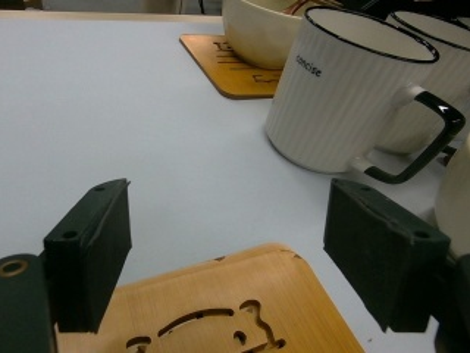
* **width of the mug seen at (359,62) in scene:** 11.2 centimetres.
